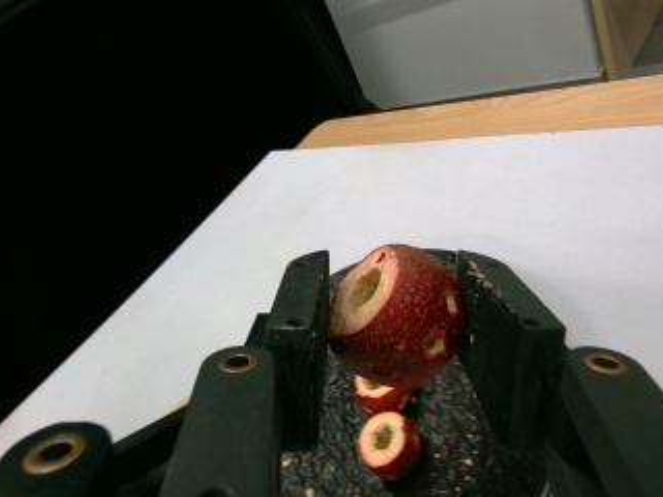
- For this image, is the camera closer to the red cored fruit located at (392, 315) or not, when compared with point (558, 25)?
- yep
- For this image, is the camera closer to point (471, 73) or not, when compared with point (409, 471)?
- nope
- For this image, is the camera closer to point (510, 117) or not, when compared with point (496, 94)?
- yep
